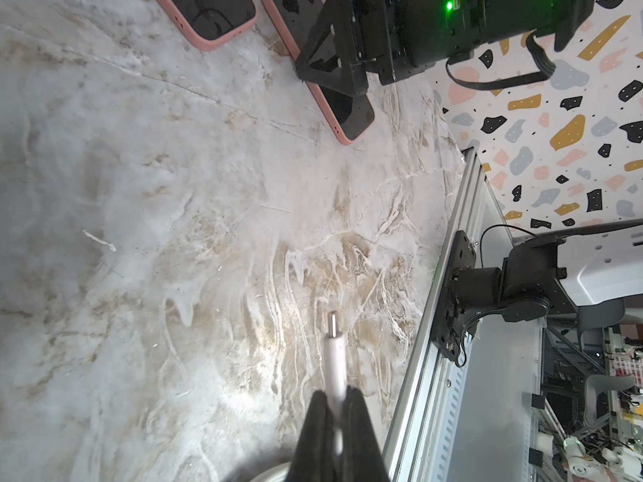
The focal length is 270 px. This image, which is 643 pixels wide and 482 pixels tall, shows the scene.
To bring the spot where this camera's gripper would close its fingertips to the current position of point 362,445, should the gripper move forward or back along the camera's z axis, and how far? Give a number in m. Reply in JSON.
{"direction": "back", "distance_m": 0.028}

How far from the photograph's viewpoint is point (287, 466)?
193 millimetres

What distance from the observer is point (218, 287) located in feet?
0.645

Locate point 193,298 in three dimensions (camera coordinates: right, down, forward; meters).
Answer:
(-0.085, 0.036, 0.185)

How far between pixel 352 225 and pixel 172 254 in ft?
0.566

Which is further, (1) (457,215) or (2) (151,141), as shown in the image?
(1) (457,215)

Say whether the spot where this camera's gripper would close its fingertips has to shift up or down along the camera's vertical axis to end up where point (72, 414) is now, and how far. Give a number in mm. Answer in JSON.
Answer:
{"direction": "down", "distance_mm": 29}

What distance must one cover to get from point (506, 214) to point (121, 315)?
0.752 m

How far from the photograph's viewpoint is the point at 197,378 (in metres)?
0.180

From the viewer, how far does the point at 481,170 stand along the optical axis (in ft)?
1.915

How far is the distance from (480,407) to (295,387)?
0.394 metres

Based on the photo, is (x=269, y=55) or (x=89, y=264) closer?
(x=89, y=264)

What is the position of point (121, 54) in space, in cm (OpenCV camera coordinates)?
(-12.3, -10.8, 18.0)

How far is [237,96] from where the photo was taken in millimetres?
227

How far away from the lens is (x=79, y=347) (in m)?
0.148

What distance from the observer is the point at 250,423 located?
19.7cm

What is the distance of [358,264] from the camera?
11.46 inches

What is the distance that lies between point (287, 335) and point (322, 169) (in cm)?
15.2

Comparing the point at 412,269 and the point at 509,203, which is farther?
the point at 509,203

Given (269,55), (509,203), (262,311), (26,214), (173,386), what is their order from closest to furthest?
(26,214) → (173,386) → (262,311) → (269,55) → (509,203)

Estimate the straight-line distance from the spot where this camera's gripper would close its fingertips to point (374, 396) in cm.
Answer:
21.9

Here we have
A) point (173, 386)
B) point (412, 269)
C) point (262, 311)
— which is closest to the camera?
point (173, 386)

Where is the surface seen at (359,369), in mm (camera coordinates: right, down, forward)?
(39, 124, 272)

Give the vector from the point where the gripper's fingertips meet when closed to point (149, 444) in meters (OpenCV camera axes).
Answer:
(-0.105, 0.057, 0.066)

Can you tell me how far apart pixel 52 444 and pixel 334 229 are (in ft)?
0.737

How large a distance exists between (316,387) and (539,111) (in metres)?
0.577

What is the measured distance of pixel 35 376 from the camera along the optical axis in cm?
13.7
